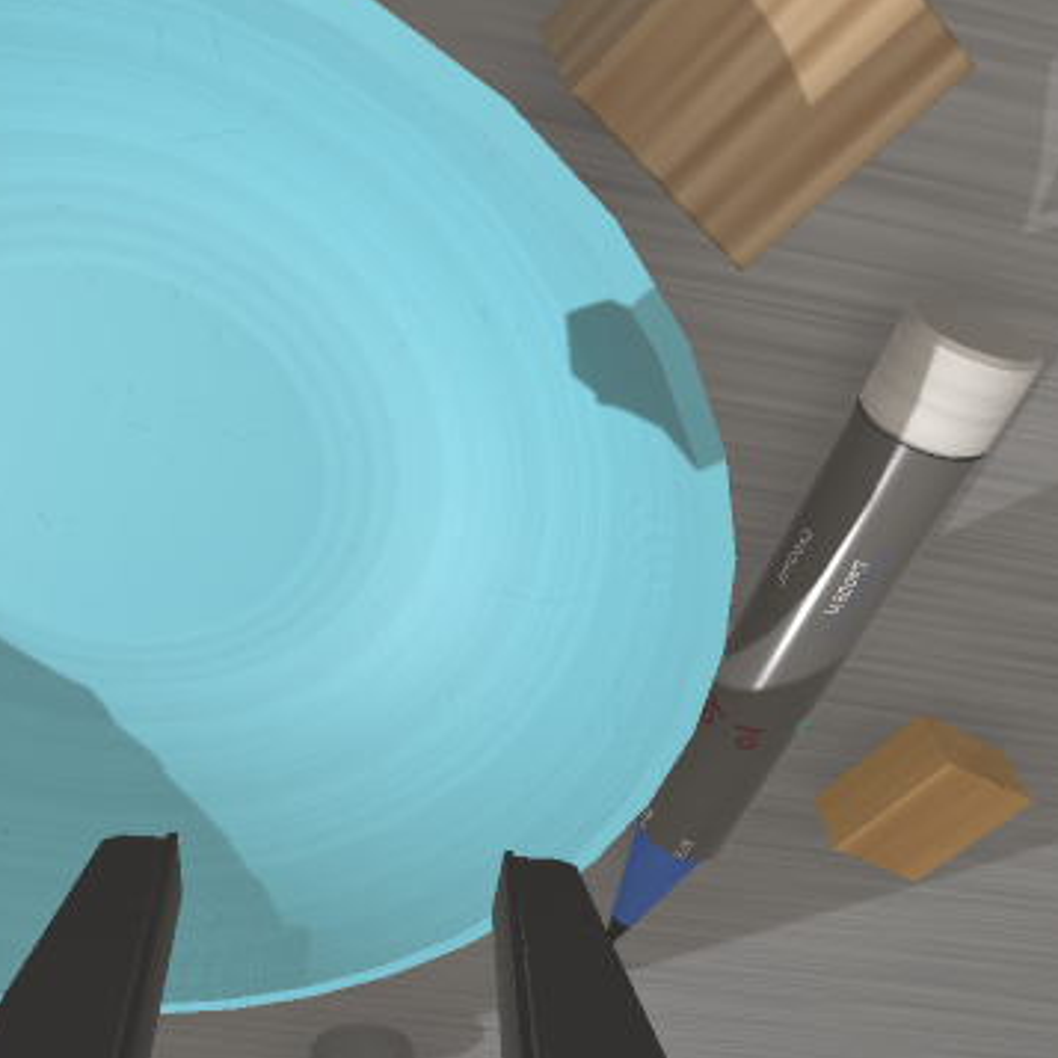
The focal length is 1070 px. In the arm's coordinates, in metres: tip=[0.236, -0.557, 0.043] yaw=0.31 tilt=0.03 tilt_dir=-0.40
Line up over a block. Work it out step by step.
Block: at (751, 48)
Where the gripper would land: (352, 479)
Gap right in the picture: about 0.036 m
Gap up in the picture: about 0.068 m
Picture right, in the arm's axes = (cos(yaw), sin(yaw)) = (cos(0.31), sin(0.31)) = (0.952, 0.305)
Picture up, in the arm's axes = (-sin(yaw), cos(yaw)) = (-0.305, 0.952)
Move = gap right * picture right + gap up * picture up = 0.036 * (0.952, 0.305) + 0.068 * (-0.305, 0.952) = (0.014, 0.076) m
New position = tip + move = (0.236, -0.557) + (0.014, 0.076) = (0.250, -0.481) m
Length of the move = sqrt(0.014^2 + 0.076^2) = 0.077 m
Lined up to begin with (within 0.02 m)? 0.077 >= 0.02, so no
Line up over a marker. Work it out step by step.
Marker: at (831, 576)
Where the gripper would land: (352, 479)
Gap right in the picture: about 0.071 m
Gap up in the picture: about -0.004 m
Picture right, in the arm's axes = (cos(yaw), sin(yaw)) = (cos(0.31), sin(0.31)) = (0.952, 0.305)
Picture up, in the arm's axes = (-sin(yaw), cos(yaw)) = (-0.305, 0.952)
Move = gap right * picture right + gap up * picture up = 0.071 * (0.952, 0.305) + (-0.004) * (-0.305, 0.952) = (0.069, 0.018) m
New position = tip + move = (0.236, -0.557) + (0.069, 0.018) = (0.305, -0.539) m
Length of the move = sqrt(0.069^2 + 0.018^2) = 0.071 m
Lined up to begin with (within 0.02 m)? 0.071 >= 0.02, so no
